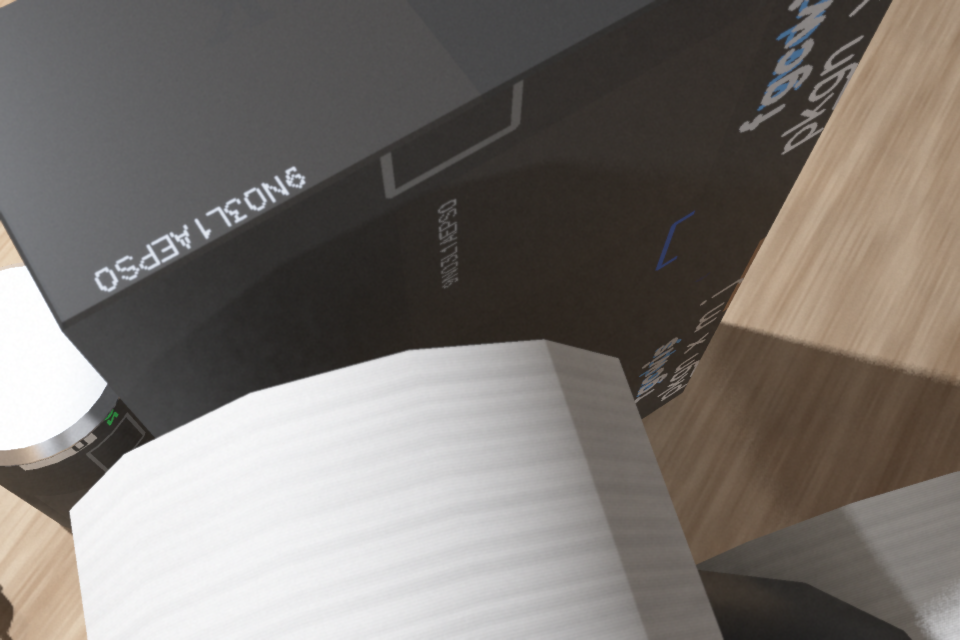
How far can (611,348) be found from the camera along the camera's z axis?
33.6 cm

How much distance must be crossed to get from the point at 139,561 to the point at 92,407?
209 millimetres

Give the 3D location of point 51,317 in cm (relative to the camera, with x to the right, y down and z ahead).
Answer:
(-14.5, -0.1, 36.0)

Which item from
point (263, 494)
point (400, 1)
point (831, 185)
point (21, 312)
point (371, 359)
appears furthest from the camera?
point (831, 185)

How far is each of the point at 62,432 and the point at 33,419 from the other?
0.43 inches

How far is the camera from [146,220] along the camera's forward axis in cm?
15.8

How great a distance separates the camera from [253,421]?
151 mm

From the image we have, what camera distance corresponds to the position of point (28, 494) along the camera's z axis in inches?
14.91

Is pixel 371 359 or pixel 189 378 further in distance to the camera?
pixel 371 359

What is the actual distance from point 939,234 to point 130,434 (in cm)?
37.1

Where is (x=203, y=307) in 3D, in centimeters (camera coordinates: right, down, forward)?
(-4.4, -0.2, 17.0)

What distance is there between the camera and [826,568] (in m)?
0.221

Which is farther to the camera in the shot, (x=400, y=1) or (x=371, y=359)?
(x=371, y=359)

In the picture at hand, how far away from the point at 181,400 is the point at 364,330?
40 mm

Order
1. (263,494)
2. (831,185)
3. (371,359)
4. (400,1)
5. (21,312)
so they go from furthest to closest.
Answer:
(831,185)
(21,312)
(371,359)
(400,1)
(263,494)

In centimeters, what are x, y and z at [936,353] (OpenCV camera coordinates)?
(20.4, 1.5, 47.7)

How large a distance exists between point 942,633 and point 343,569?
0.437ft

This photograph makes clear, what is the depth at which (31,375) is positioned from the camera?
0.352 m

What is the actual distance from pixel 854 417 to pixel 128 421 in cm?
30.1

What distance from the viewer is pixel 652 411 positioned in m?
0.462

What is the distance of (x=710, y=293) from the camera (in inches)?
13.91

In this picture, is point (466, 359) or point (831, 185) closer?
point (466, 359)

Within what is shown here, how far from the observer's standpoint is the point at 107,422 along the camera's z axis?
0.354 m
